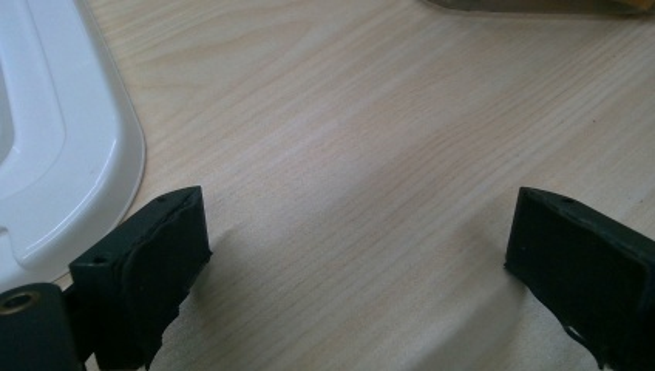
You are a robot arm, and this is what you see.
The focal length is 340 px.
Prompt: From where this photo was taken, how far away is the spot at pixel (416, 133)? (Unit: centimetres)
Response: 12.1 cm from the camera.

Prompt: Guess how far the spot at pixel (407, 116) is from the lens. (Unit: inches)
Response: The depth is 4.9 in.

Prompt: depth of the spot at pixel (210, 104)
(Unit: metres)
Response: I'd say 0.127 m.

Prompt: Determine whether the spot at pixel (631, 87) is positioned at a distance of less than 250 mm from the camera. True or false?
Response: True.

